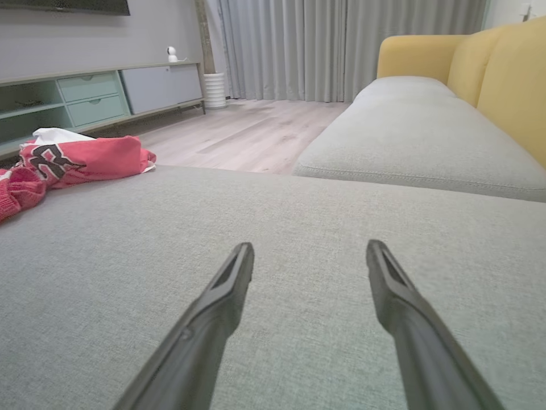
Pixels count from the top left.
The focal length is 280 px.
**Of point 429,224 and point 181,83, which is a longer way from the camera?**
Looks like point 181,83.

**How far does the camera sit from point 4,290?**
About 0.9 feet.

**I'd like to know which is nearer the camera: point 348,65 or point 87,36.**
Should be point 87,36.

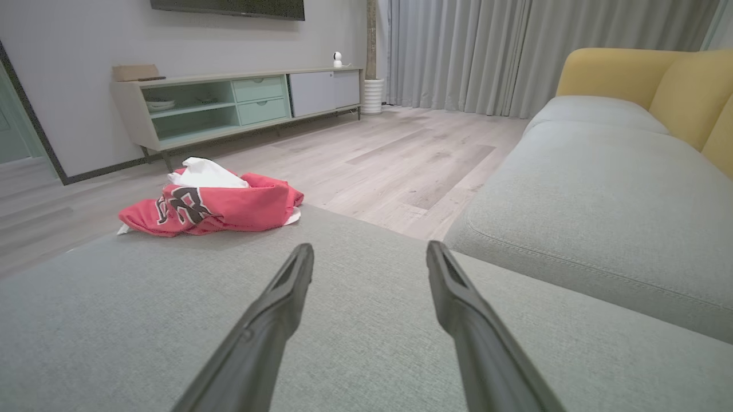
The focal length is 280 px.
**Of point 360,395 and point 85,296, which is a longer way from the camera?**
Looks like point 85,296.

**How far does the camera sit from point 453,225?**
About 1.8 feet.

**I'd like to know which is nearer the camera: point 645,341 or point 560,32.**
Should be point 645,341.

